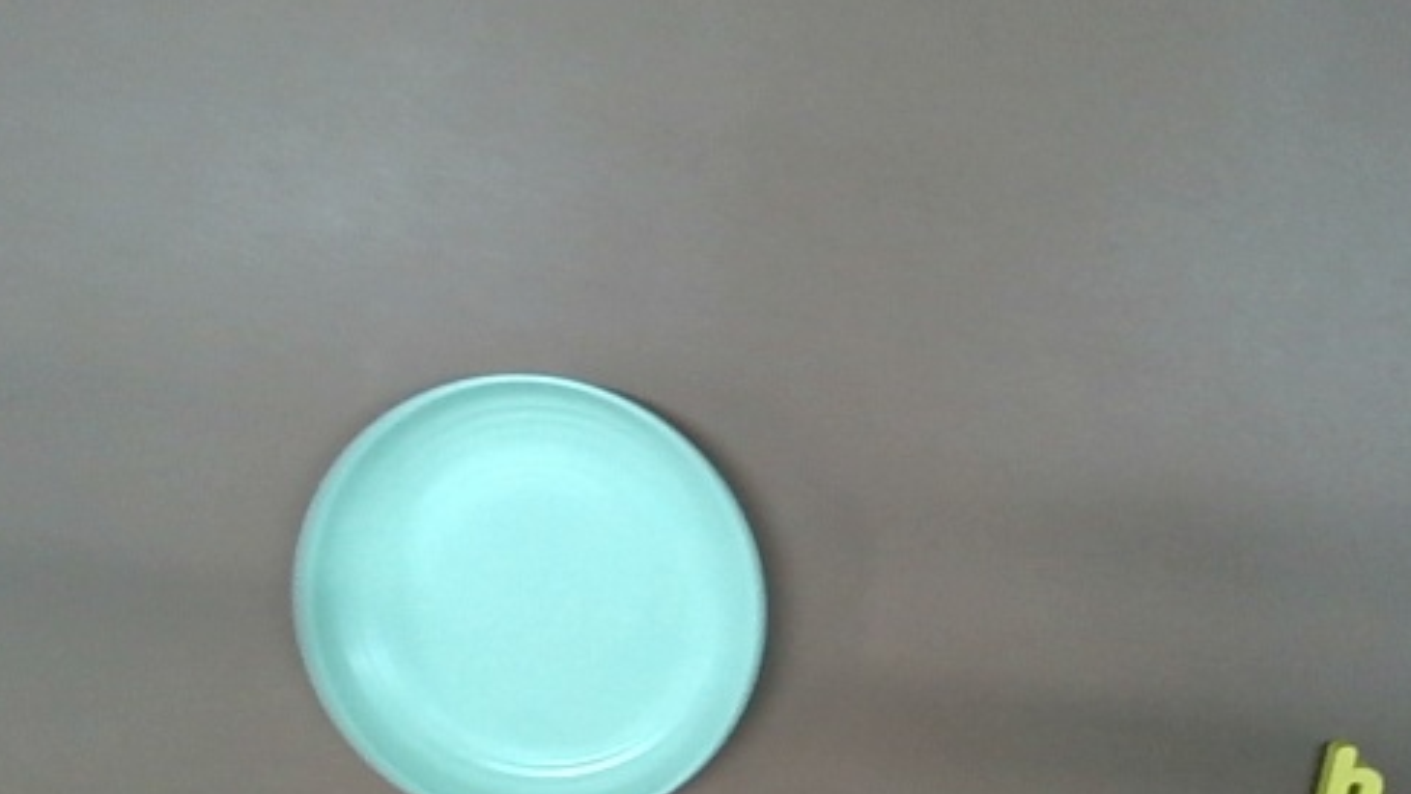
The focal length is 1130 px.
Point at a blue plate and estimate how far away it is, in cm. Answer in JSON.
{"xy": [531, 586], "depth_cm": 49.6}
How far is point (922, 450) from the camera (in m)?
0.478
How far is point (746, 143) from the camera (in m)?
0.458
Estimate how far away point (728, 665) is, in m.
0.483
